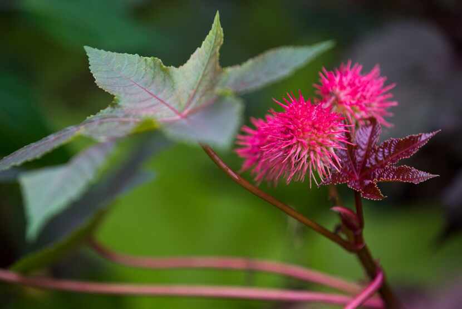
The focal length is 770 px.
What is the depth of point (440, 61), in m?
0.44
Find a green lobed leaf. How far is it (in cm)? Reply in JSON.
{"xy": [88, 209], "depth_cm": 40.5}
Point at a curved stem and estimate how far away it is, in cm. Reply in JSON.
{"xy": [227, 264], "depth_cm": 35.1}
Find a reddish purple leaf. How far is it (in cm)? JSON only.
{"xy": [378, 161], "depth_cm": 26.2}
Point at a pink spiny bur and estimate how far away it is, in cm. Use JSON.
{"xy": [293, 142], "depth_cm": 25.7}
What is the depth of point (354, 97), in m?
0.27
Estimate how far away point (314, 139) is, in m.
0.26
